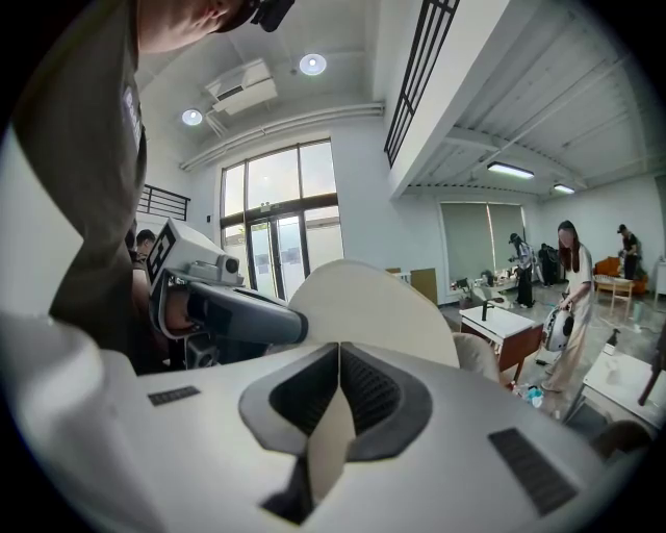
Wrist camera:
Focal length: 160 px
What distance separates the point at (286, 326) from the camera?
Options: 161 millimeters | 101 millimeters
101 millimeters
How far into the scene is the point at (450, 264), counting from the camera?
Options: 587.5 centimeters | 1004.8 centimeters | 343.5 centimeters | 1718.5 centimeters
343.5 centimeters
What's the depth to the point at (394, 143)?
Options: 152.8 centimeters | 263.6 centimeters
263.6 centimeters
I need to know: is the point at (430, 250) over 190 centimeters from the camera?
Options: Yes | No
Yes
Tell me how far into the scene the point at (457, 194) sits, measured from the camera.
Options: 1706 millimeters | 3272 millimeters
3272 millimeters
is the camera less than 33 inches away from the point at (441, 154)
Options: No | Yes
No
